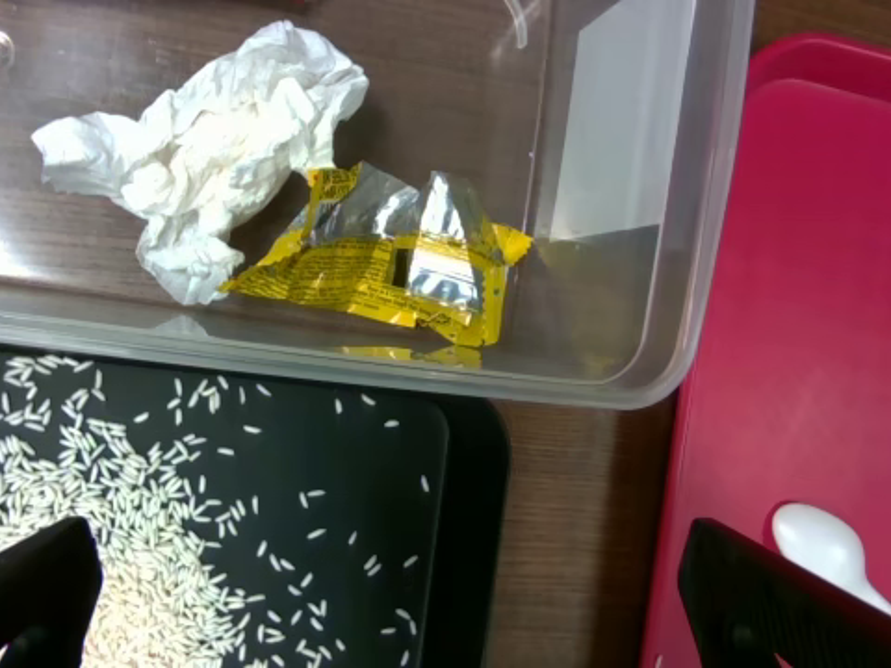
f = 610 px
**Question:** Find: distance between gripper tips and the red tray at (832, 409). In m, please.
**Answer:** I'd put it at 0.274 m.

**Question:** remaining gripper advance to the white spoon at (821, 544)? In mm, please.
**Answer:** About 130 mm, forward only.

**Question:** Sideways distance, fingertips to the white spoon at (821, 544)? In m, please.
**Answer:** Best guess: 0.193 m right.

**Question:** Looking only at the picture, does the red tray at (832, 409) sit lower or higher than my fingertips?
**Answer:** In the picture, the red tray at (832, 409) appears higher than the fingertips.

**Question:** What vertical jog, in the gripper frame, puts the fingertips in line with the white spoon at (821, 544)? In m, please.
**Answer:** It's 0.131 m down in the gripper's frame.

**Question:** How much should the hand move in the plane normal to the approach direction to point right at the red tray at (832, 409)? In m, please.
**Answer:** The gripper should go 0.204 m right and 0.081 m down.

